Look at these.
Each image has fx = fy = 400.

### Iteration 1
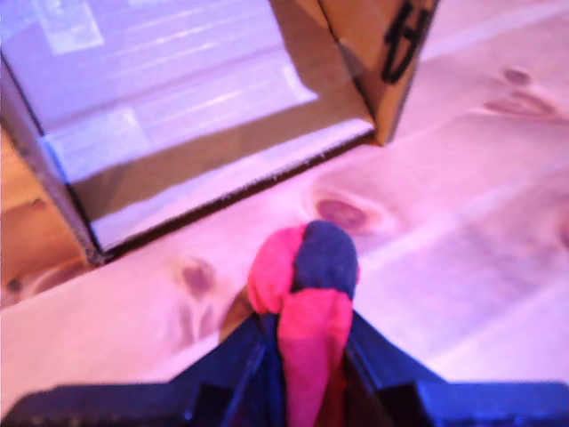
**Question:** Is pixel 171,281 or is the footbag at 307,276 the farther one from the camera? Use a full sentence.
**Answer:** Measured from the camera, the farther of pixel 171,281 and the footbag at 307,276 is pixel 171,281.


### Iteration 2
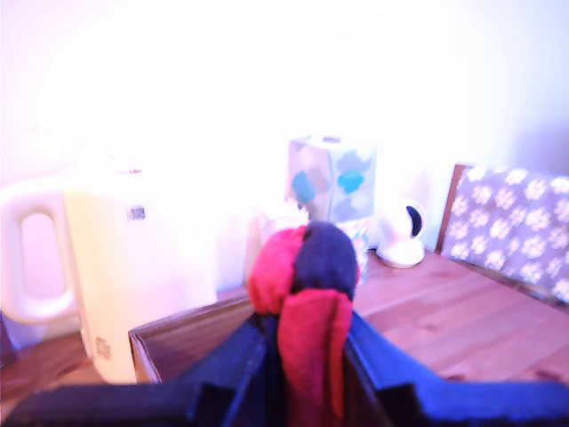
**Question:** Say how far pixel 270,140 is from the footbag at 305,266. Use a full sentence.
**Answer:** The distance of pixel 270,140 from the footbag at 305,266 is about 20.8 inches.

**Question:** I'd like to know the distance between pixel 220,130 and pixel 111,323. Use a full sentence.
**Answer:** Between pixel 220,130 and pixel 111,323, the distance is 11.6 inches.

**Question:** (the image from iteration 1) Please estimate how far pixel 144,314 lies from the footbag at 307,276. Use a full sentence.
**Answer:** The footbag at 307,276 lies at a distance from pixel 144,314 of about 4.0 inches.

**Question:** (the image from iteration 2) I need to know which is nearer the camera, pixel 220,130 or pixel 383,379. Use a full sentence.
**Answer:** When pixel 220,130 and pixel 383,379 are compared by distance to the camera, the closer is pixel 383,379.

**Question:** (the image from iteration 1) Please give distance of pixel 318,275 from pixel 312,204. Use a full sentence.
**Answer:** Pixel 312,204 lies at a distance from pixel 318,275 of about 4.4 inches.

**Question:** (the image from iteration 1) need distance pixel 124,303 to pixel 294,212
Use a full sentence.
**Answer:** Taking depth into account, pixel 124,303 and pixel 294,212 are 3.6 inches apart.

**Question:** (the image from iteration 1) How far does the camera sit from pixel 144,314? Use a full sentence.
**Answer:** The distance between the lens and pixel 144,314 is 6.9 inches.

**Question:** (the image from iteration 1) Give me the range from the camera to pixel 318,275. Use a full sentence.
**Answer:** The camera sees pixel 318,275 at a depth of 4.1 inches.

